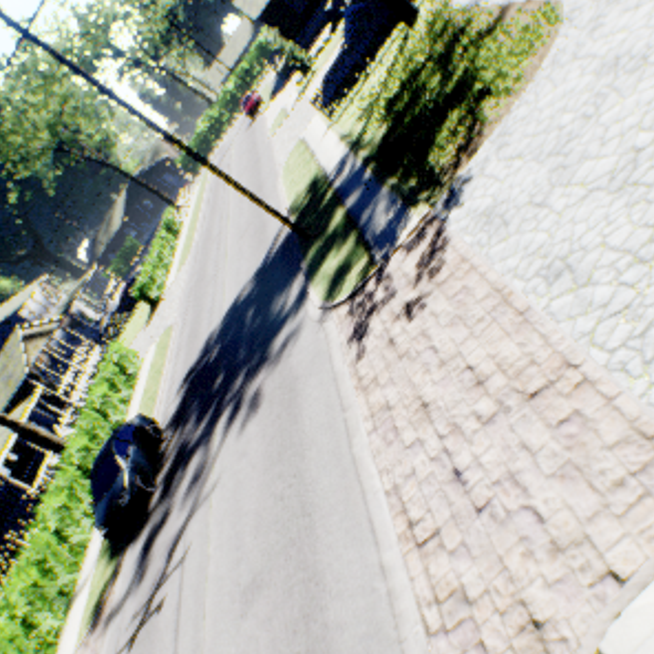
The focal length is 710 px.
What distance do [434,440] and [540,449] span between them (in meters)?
2.05

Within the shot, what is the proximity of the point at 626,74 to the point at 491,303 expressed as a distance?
163 inches

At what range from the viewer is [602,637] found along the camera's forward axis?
17.9 ft

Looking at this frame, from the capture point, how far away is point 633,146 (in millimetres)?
9521

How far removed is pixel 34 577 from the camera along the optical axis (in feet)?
70.1

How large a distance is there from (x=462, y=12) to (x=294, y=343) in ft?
38.3

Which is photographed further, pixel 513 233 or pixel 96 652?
pixel 96 652

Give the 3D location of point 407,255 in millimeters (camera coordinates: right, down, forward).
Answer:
(1630, -1367, 14142)

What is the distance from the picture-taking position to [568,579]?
6.11 meters

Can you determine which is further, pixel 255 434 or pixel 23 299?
pixel 23 299

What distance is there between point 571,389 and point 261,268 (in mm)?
19067

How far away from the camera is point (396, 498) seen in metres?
9.37

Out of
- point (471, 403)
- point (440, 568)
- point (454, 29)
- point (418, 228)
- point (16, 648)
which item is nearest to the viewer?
point (440, 568)

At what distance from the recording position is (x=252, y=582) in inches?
460

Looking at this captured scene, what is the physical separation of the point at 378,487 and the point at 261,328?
37.9 ft

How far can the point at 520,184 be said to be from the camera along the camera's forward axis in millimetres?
11782

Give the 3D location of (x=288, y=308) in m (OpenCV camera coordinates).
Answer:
(-1.03, -0.44, 19.76)

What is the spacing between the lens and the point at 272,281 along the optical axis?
23.2m

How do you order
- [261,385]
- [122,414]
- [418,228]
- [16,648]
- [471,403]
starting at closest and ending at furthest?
[471,403], [418,228], [261,385], [16,648], [122,414]

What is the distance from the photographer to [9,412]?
51126mm

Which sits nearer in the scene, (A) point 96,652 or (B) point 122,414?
(A) point 96,652

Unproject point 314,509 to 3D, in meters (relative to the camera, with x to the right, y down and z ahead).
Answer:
(-0.18, 2.99, 11.28)

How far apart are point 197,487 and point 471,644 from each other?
38.4ft
